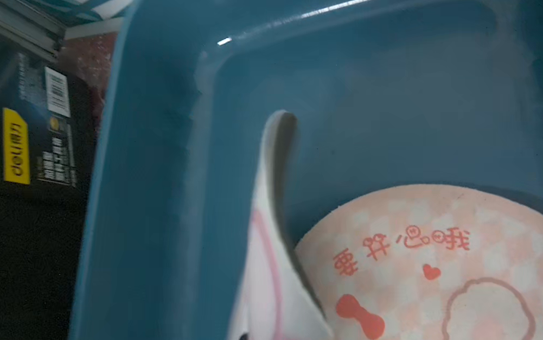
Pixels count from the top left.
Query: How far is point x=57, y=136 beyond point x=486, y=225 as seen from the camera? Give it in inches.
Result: 4.3 inches
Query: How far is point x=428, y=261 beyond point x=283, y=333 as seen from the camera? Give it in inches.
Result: 3.7 inches
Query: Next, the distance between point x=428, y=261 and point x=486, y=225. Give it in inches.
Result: 1.2 inches
